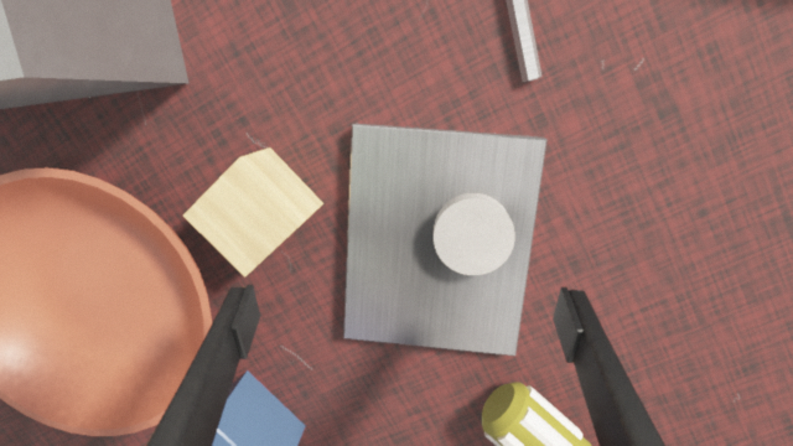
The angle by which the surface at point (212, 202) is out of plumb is 90°.
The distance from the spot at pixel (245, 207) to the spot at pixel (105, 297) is 9 cm.
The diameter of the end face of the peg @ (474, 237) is 3 cm.
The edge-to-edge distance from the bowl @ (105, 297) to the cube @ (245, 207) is 1 cm.
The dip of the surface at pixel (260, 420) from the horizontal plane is 90°.
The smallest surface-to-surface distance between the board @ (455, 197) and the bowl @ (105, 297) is 5 cm.
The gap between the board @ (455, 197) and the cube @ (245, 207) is 1 cm.
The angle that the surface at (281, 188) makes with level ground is 90°.
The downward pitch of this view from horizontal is 74°.
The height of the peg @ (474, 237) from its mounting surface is 1 cm.
